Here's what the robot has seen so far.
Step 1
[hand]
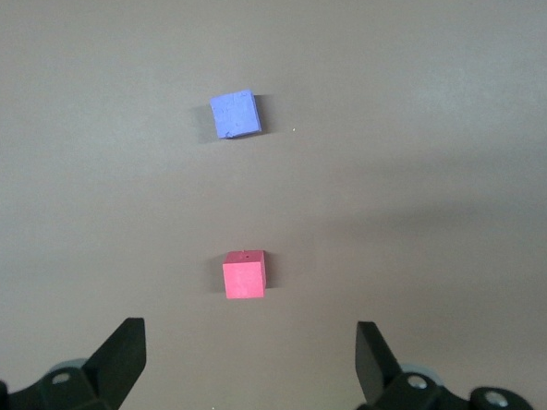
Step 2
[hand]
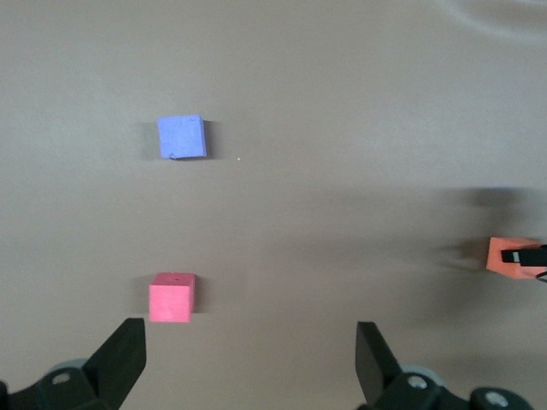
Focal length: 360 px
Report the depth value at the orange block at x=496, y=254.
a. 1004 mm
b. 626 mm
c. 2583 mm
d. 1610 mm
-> b. 626 mm
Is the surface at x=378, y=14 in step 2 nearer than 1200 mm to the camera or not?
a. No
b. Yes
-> b. Yes
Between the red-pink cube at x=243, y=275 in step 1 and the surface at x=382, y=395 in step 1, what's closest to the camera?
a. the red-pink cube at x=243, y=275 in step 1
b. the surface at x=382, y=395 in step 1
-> b. the surface at x=382, y=395 in step 1
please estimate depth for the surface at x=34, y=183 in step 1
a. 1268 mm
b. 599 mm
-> b. 599 mm
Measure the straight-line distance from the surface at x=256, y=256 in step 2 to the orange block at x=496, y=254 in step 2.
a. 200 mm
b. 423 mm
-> b. 423 mm
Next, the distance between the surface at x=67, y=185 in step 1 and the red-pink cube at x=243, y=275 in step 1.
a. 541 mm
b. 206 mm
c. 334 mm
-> c. 334 mm
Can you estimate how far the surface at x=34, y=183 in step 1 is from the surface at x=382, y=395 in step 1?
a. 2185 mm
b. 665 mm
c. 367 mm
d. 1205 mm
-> b. 665 mm
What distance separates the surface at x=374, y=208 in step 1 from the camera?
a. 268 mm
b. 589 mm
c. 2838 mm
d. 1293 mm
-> b. 589 mm
